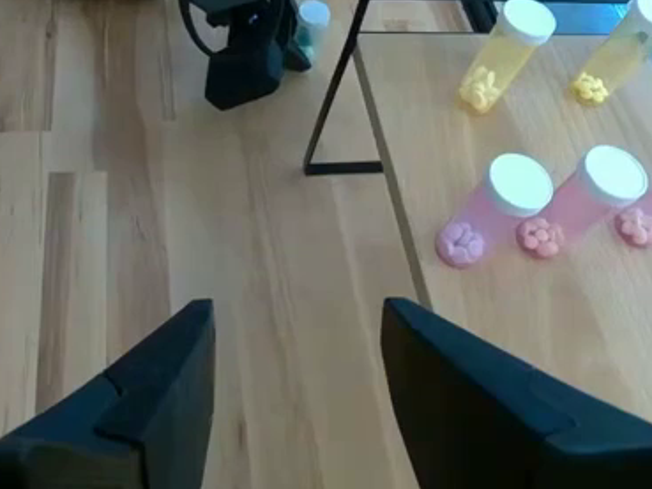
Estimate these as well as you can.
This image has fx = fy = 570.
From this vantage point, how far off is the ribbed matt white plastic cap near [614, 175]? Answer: 232 millimeters.
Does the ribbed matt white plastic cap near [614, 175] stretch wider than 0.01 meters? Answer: Yes.
